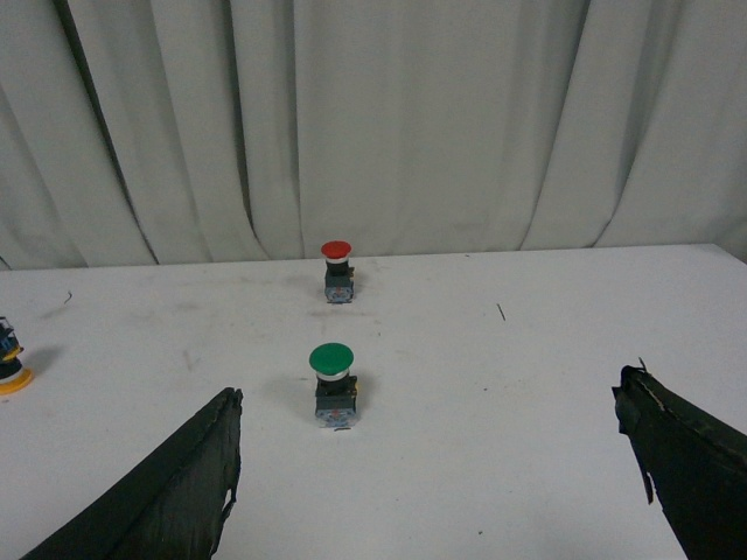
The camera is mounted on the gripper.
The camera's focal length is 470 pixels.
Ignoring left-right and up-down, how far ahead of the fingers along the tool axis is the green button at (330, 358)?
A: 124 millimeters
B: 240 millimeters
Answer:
B
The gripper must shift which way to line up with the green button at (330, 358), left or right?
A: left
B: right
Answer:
A
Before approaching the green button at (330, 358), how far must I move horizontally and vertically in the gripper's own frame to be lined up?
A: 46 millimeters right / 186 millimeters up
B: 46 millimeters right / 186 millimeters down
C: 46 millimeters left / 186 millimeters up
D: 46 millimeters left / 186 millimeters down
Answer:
D
